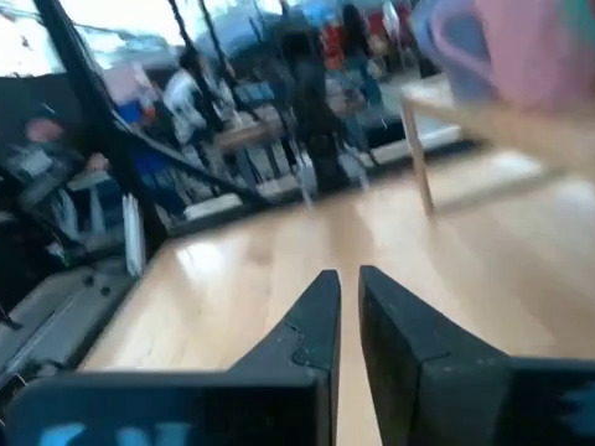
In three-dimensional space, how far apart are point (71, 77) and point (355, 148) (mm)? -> 513 mm
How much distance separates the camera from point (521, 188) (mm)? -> 541 mm
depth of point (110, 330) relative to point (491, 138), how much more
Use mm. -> 241 mm
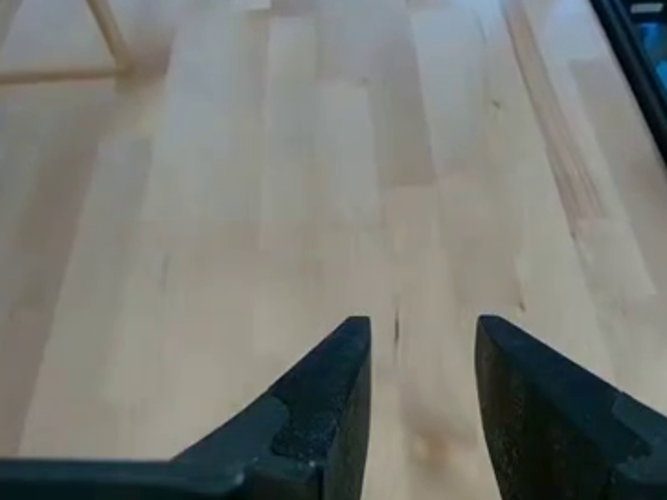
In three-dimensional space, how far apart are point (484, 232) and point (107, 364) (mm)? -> 280 mm
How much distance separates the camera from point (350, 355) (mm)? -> 86 mm
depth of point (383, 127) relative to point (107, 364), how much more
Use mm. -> 104 mm
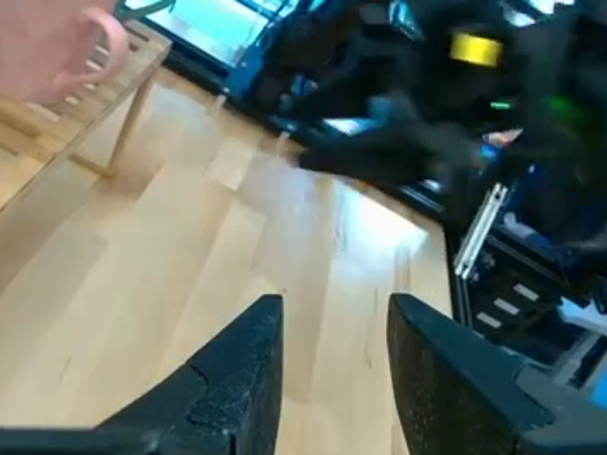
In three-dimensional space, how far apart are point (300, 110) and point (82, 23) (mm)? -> 160 mm
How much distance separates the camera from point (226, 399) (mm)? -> 64 mm
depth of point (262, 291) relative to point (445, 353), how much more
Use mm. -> 515 mm
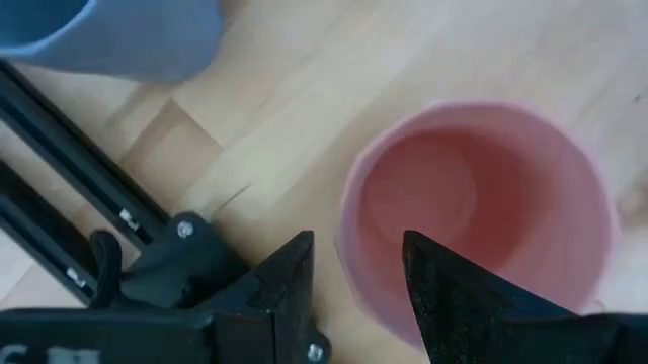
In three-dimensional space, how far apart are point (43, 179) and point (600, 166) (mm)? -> 344 mm
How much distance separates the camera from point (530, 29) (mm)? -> 183 mm
